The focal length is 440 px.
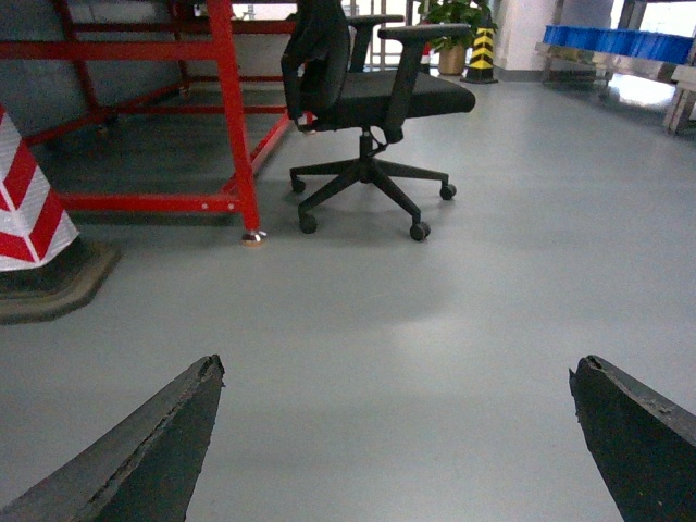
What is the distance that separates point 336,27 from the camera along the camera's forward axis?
1157 mm

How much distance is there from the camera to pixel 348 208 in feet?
5.311

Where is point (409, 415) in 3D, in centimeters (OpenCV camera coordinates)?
(10.1, 27.3, 81.8)

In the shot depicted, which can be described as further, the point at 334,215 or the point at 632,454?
the point at 334,215

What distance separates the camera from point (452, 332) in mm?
1014

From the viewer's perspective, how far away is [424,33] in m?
1.117

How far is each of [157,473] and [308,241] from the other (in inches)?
52.43

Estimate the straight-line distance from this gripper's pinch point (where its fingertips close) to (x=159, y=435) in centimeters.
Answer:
5.0

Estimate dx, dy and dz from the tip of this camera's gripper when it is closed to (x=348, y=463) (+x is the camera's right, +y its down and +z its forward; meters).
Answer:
(-0.021, 0.306, 0.639)

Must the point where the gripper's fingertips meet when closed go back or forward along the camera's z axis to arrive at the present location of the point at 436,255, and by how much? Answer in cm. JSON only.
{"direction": "forward", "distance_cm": 122.0}

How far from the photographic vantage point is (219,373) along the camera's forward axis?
0.344 ft

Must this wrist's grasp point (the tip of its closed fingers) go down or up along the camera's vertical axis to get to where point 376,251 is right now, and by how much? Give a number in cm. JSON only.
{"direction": "up", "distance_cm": 8.1}

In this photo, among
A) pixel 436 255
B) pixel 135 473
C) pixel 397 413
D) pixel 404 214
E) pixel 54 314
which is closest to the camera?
pixel 135 473

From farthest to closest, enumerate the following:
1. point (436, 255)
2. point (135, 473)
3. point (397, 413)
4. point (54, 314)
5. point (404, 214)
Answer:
1. point (404, 214)
2. point (436, 255)
3. point (54, 314)
4. point (397, 413)
5. point (135, 473)

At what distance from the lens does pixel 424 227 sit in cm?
139.3

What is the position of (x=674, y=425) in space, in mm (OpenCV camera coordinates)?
(54, 26, 73)

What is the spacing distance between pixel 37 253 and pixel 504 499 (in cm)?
115.9

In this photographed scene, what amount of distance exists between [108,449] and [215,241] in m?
1.396

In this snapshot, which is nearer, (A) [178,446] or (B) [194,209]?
(A) [178,446]

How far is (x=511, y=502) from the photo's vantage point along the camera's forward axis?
0.681 metres

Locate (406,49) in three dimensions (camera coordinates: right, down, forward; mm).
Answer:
(137, -599, 1171)

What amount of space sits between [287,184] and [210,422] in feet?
5.916

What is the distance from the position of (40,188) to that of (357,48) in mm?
1136

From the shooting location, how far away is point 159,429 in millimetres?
77

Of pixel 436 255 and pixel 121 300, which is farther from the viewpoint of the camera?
pixel 436 255

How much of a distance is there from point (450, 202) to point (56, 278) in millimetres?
1292

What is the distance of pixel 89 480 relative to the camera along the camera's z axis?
0.066 metres
